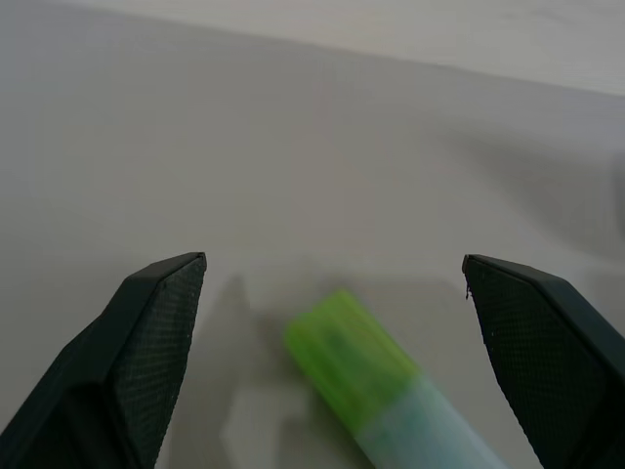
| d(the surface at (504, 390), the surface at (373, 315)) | 2 in |
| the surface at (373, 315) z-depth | 5 in |
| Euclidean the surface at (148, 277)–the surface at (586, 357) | 3 in |
